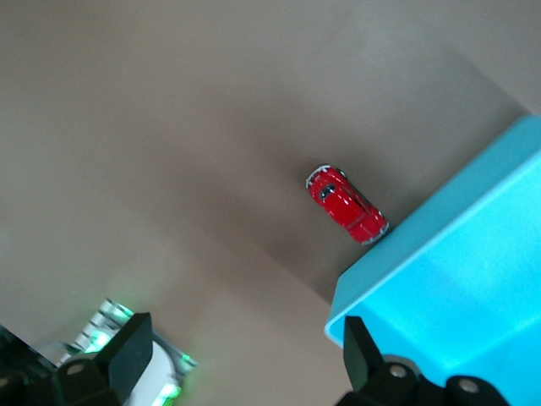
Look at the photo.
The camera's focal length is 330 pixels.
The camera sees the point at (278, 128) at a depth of 0.40m.
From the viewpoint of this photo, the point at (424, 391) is 0.10m away.
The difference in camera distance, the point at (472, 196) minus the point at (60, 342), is -0.33m.
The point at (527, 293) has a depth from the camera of 0.41m.
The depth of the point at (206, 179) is 0.44m.
